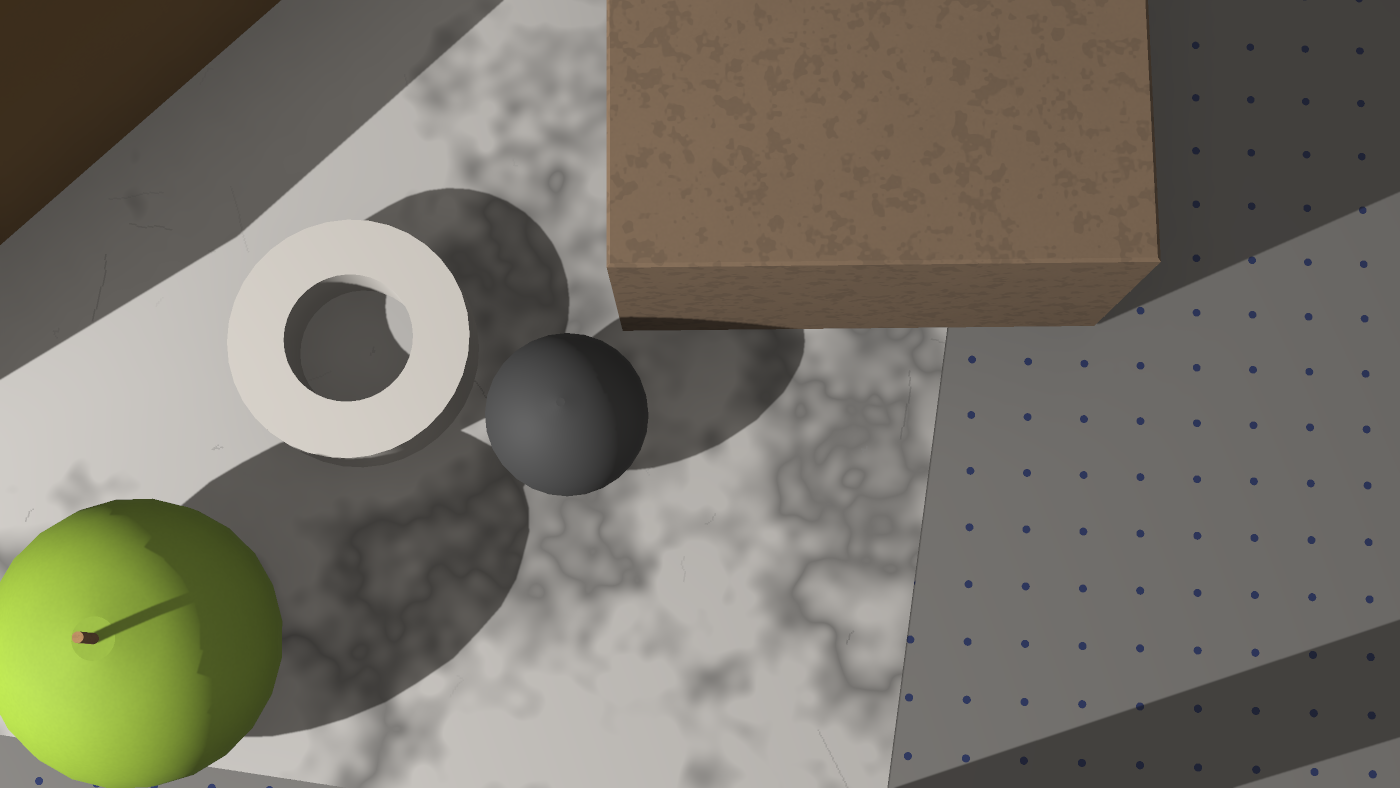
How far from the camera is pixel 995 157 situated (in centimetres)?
41.2

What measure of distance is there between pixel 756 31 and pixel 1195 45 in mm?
141

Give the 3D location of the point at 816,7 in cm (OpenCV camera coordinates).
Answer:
(2.6, -8.6, 41.7)

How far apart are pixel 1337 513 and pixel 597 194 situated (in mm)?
205

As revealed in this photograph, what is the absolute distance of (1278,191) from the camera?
487 millimetres

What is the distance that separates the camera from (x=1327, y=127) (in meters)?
0.489

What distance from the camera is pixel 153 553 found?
1.371 feet

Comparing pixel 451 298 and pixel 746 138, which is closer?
pixel 746 138

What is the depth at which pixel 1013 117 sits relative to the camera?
1.356ft

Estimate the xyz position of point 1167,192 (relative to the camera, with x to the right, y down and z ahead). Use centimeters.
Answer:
(12.1, -5.2, 48.7)

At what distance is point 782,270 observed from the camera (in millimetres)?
414

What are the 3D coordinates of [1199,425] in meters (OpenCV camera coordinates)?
(0.127, 0.008, 0.477)

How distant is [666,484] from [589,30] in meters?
0.122

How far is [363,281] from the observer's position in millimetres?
473

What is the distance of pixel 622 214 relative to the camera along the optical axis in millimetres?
410

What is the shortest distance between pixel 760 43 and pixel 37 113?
0.575 ft

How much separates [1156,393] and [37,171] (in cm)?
28.8

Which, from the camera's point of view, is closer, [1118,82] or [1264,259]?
[1118,82]

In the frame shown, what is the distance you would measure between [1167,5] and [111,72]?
10.67 inches

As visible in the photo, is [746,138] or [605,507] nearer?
[746,138]

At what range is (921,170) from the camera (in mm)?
411
